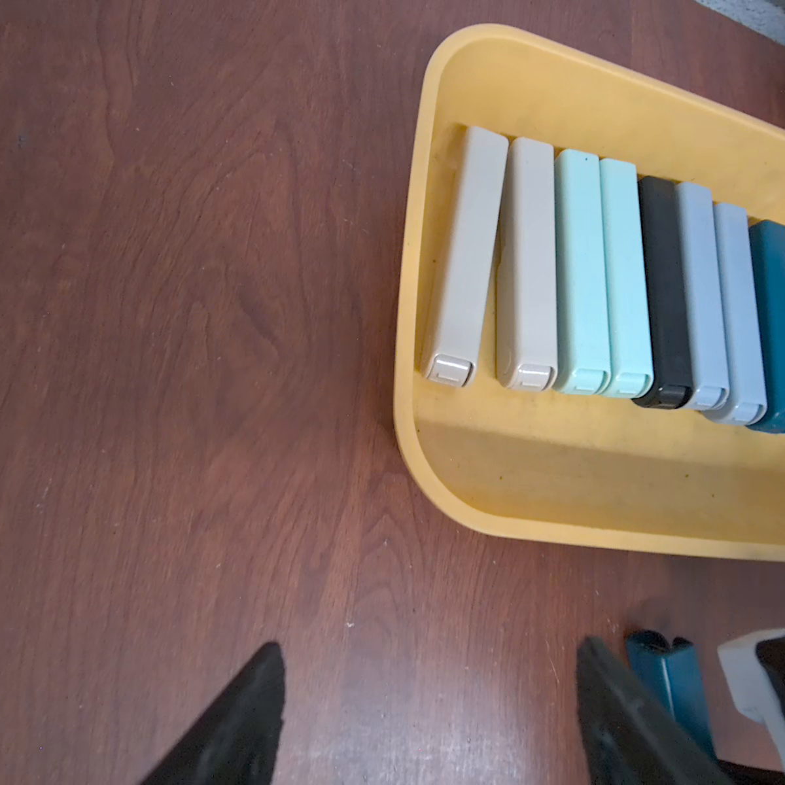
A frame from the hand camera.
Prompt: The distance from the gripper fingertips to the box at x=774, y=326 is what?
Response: Around 31.1 centimeters

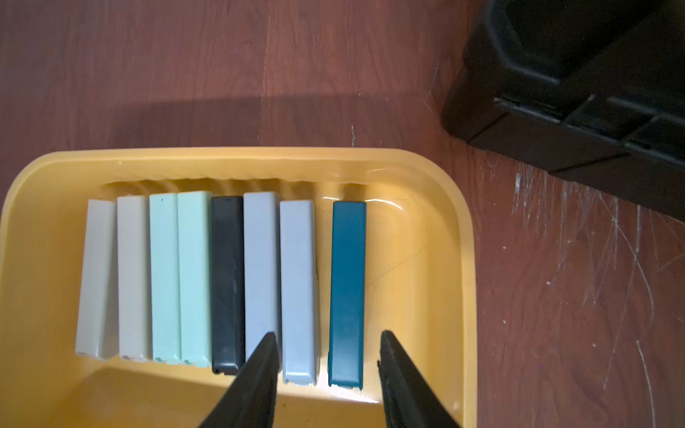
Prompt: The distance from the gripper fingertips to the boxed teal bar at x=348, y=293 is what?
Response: Around 9.9 centimeters

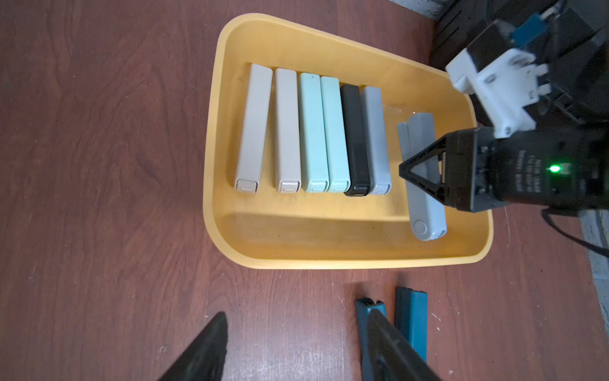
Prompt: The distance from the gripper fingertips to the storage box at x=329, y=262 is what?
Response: Around 10.8 centimeters

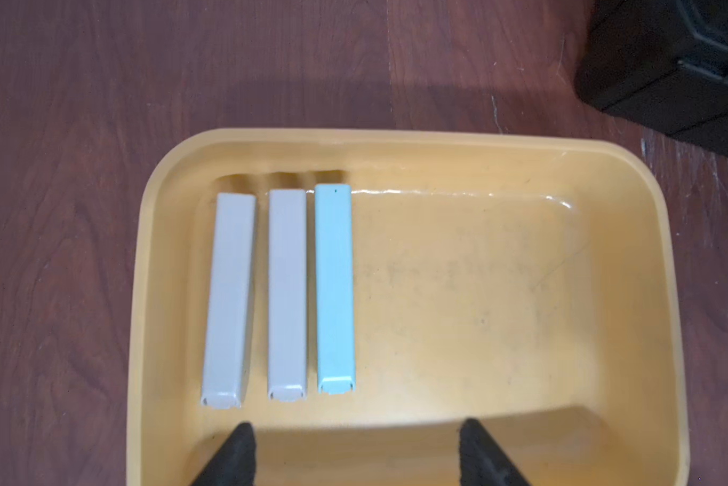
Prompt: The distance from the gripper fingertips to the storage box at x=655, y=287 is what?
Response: Around 26.6 centimeters

